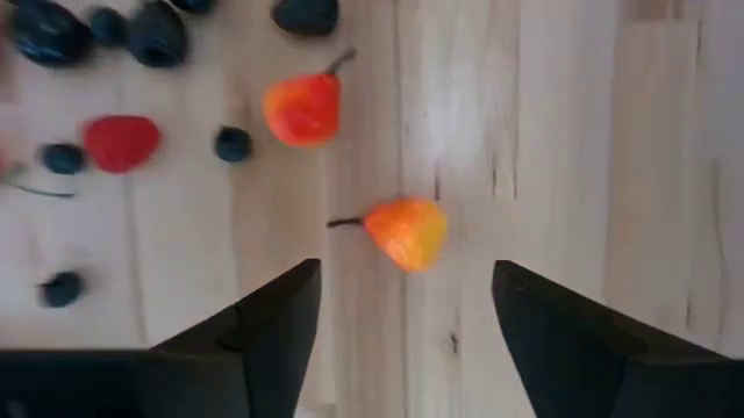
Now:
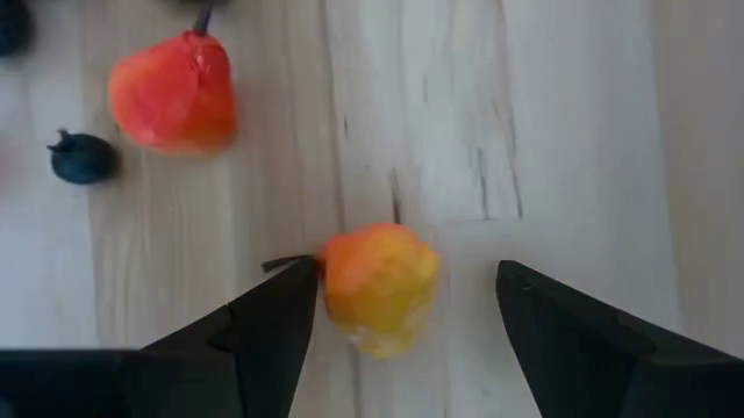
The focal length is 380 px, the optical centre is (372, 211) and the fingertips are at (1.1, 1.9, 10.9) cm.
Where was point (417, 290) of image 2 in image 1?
[443, 243]
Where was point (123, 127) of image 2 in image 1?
[274, 130]
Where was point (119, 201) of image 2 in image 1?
[250, 173]
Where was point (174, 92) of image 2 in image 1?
[311, 112]
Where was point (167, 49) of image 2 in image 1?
[309, 84]
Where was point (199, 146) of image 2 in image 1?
[314, 142]
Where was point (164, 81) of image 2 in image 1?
[305, 105]
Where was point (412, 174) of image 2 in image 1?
[449, 167]
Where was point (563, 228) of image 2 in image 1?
[540, 206]
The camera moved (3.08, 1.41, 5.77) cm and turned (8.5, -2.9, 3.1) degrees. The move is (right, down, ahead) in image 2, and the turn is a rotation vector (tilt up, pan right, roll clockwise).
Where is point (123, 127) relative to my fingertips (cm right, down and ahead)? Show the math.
Same point in image 1: (274, 130)
Lens distortion: small
Corrected for the turn = (274, 130) rotated by (-8.5, 2.9, -3.1) degrees = (293, 193)
Disparity in x = 293 - 123 = 170 px
Pixels from centre = 293 - 372 = -79 px
Depth = (focal length * move right - pixels from centre * move ahead) / disparity = (380 * 3.08 - (-79) * 5.77) / 170 = (1170.4 - (-455.83)) / 170 = 1626.23 / 170 = 9.6 cm
Right of the camera = (x - centre x) * depth / focal length = (123 - 372) * 9.6 / 380 = -6.3 cm
Down from the camera = (y - centre y) * depth / focal length = (127 - 211) * 9.6 / 380 = -2.1 cm
Offset = (right, down, depth) - fingertips = (-6.3, -2.1, 9.6) - (1.1, 1.9, 10.9) = (-7.4, -4.0, -1.3) cm
Between the fingers? no
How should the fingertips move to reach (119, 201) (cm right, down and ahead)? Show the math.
Same point in image 1: (250, 173)
Lens distortion: small
Corrected for the turn = (250, 173) rotated by (-8.5, 2.9, -3.1) degrees = (271, 236)
Disparity in x = 271 - 119 = 152 px
Pixels from centre = 271 - 372 = -101 px
Depth = (focal length * move right - pixels from centre * move ahead) / disparity = (380 * 3.08 - (-101) * 5.77) / 152 = (1170.4 - (-582.77)) / 152 = 1753.17 / 152 = 11.5 cm
Right of the camera = (x - centre x) * depth / focal length = (119 - 372) * 11.5 / 380 = -7.7 cm
Down from the camera = (y - centre y) * depth / focal length = (201 - 211) * 11.5 / 380 = -0.3 cm
Offset = (right, down, depth) - fingertips = (-7.7, -0.3, 11.5) - (1.1, 1.9, 10.9) = (-8.8, -2.2, 0.6) cm
Between the fingers? no
